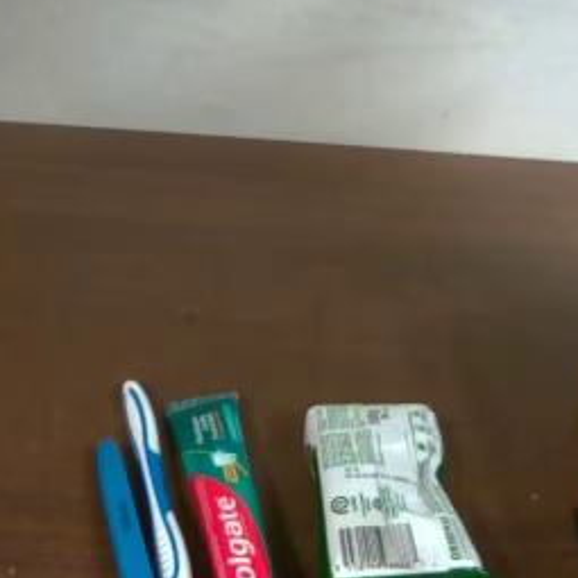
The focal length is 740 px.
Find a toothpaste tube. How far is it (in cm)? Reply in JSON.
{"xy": [202, 418], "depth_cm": 32.7}
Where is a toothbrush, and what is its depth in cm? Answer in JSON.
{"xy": [173, 558], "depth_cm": 26.3}
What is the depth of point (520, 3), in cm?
56.6
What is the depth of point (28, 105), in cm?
63.4
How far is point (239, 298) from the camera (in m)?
0.427
